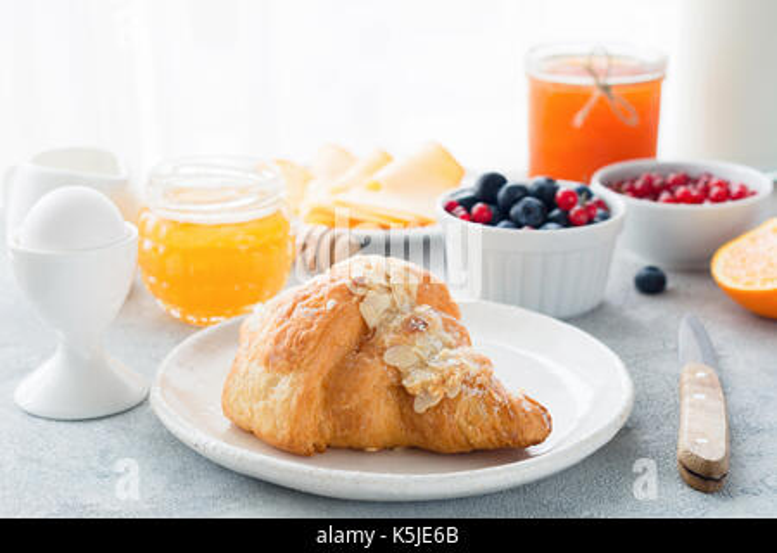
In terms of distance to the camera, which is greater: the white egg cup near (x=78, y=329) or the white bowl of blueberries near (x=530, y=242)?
white bowl of blueberries
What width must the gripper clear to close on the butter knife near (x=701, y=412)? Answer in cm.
1.9
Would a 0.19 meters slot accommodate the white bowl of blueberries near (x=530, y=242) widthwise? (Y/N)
Y
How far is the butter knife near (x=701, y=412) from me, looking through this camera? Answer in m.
0.657
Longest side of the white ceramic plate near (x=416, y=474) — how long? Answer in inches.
8.0
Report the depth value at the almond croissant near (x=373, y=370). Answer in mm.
642
